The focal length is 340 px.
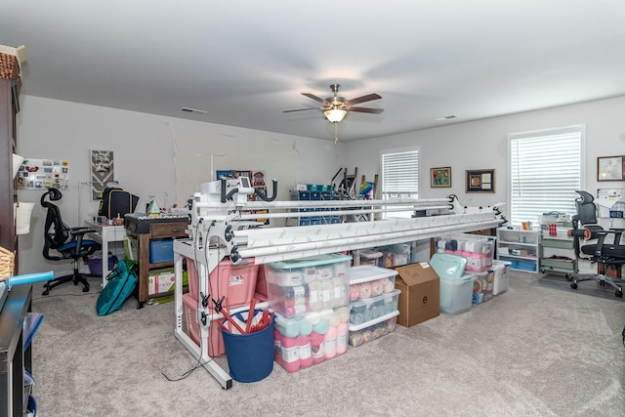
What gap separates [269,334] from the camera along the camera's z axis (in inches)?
82.4

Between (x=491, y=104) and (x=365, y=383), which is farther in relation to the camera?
(x=491, y=104)

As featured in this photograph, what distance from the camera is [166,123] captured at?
213 inches

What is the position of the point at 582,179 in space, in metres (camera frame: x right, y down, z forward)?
(3.72, -0.40, 4.66)

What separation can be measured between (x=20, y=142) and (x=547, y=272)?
7237 millimetres

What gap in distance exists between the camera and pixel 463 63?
326cm

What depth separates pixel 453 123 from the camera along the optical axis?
5957mm

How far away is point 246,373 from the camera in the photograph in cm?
206

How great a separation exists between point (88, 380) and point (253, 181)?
15.1ft

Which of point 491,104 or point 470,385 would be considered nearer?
point 470,385

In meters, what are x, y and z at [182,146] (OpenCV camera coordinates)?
(-2.15, -1.02, 5.59)

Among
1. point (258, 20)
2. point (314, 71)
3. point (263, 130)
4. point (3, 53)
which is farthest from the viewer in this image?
point (263, 130)

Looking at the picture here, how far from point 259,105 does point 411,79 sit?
214cm

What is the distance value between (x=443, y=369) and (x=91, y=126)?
520 cm

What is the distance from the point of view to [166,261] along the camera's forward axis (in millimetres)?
3502

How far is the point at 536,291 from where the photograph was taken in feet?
12.9

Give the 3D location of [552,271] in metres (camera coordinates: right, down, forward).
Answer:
(3.39, 0.88, 4.79)

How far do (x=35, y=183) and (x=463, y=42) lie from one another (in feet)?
17.0

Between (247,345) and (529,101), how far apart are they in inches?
184

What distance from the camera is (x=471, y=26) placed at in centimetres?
255

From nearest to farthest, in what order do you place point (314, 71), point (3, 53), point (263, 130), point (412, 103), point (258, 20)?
point (3, 53), point (258, 20), point (314, 71), point (412, 103), point (263, 130)

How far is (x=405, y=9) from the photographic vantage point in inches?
91.4

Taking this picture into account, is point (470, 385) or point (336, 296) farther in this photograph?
point (336, 296)
